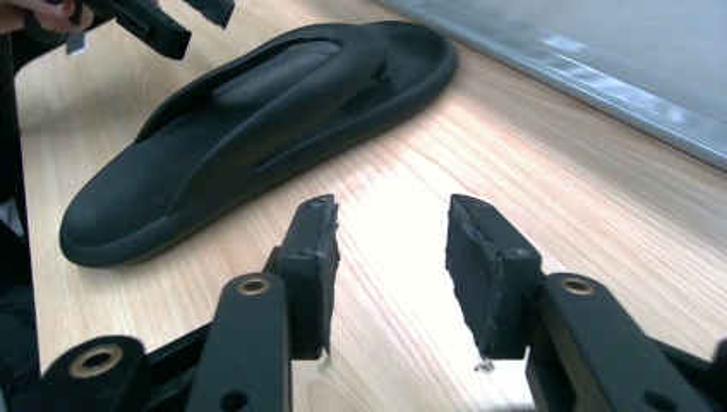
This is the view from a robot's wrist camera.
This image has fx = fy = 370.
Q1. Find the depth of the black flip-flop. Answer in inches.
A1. About 8.3 inches from the camera.

